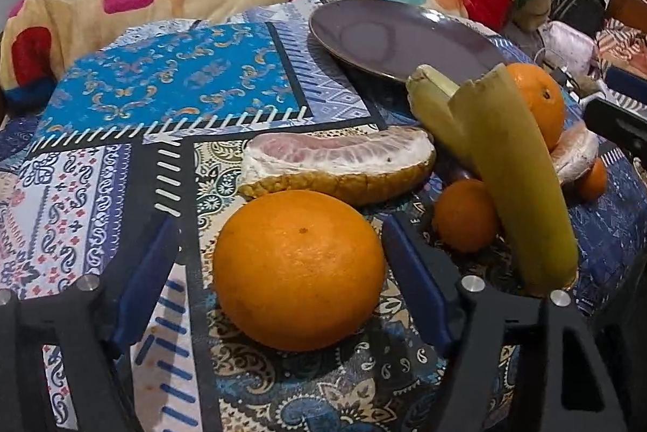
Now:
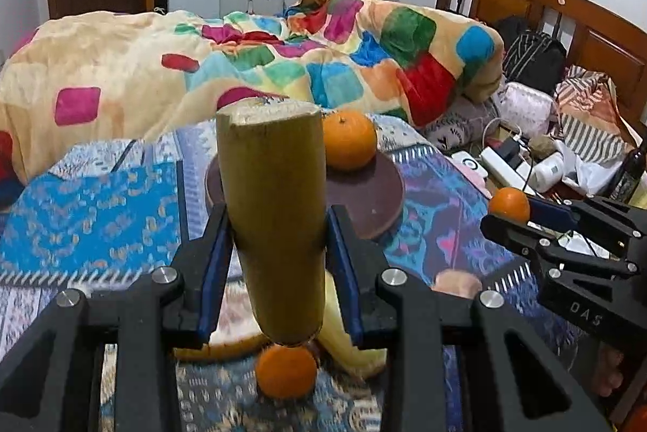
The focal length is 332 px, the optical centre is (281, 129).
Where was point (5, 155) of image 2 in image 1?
[42, 52]
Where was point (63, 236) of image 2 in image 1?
[134, 89]
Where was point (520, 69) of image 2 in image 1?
[563, 11]
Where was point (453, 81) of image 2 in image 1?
[510, 2]
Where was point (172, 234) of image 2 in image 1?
[278, 79]
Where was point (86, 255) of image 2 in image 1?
[169, 103]
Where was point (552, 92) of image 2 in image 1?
[593, 38]
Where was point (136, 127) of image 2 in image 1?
[199, 9]
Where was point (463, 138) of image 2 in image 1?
hidden
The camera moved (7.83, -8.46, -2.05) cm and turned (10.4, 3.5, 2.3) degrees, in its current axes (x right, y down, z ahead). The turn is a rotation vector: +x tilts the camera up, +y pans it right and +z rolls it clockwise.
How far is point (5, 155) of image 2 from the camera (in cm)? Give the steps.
In image 1: (42, 52)
Lens distortion: too large to triangulate
Estimated depth ~ 47.2 cm
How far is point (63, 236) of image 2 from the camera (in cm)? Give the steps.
In image 1: (134, 89)
Lens distortion: too large to triangulate
Estimated depth ~ 25.2 cm
